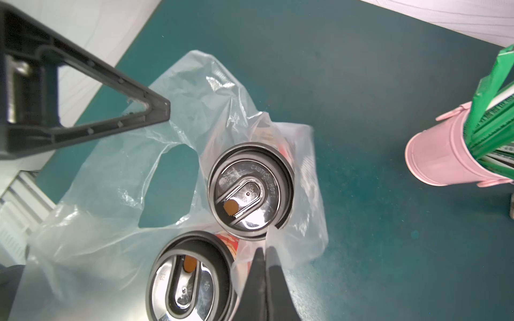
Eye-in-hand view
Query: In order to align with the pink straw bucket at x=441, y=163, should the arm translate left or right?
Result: right
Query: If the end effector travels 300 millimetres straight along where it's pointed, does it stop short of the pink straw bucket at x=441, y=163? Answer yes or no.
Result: no
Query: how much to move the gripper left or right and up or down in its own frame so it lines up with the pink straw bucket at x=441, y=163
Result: right by 265 millimetres, down by 38 millimetres
